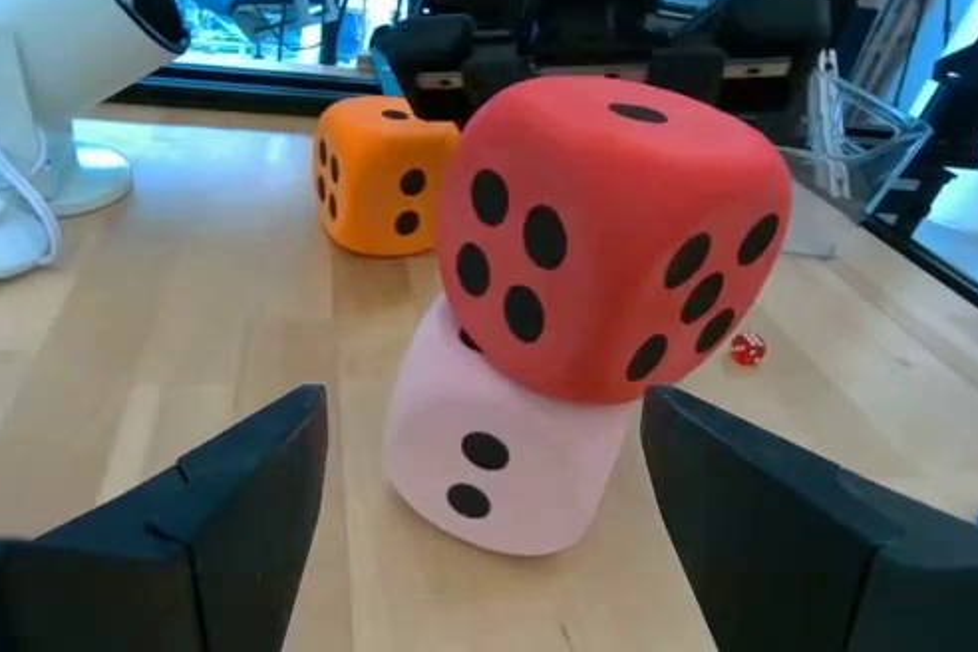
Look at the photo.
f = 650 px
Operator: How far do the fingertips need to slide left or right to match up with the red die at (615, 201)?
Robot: right: 3.4 centimeters
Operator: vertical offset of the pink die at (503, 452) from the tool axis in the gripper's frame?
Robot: down: 6.3 centimeters
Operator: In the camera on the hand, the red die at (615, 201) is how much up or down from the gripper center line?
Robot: up: 2.7 centimeters
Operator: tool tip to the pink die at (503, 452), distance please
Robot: 10.7 centimeters
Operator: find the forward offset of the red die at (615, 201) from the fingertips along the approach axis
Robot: 4.7 centimeters
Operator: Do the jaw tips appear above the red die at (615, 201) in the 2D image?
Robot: no
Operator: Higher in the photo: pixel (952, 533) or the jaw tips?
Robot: the jaw tips
